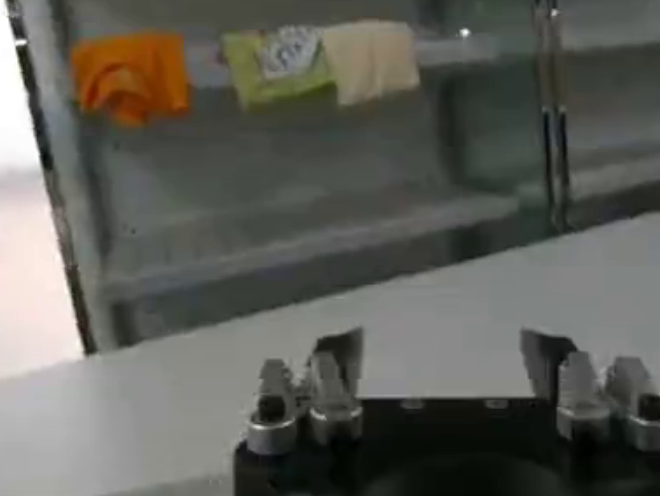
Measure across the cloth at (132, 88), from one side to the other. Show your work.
Real size ≈ 15.1 cm
Opposite edges: (125, 37), (137, 124)
Apparent size = √((137 - 125)² + (124 - 37)²) = 88 px
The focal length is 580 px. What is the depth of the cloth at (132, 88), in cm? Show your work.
Distance from the camera = focal length × real size / apparent size = 580 × 15.1 / 88 = 99.5 cm
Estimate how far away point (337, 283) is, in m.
1.555
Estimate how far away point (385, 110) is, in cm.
159.8
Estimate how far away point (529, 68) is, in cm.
125.5
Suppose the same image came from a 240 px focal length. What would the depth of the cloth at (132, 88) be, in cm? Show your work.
Distance from the camera = focal length × real size / apparent size = 240 × 15.1 / 88 = 41.2 cm
